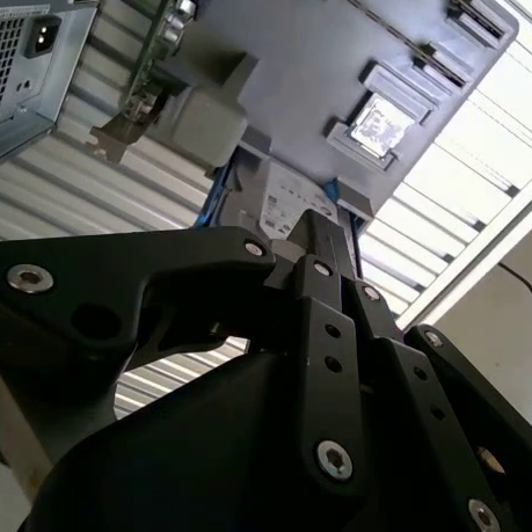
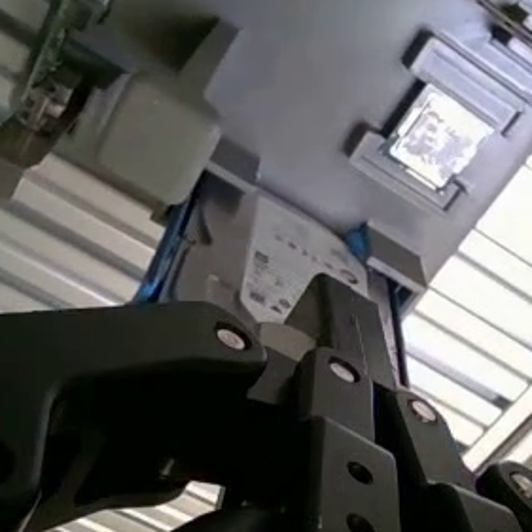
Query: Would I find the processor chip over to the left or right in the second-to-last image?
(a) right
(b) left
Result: (a)
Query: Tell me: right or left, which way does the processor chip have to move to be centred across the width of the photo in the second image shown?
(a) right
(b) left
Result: (b)
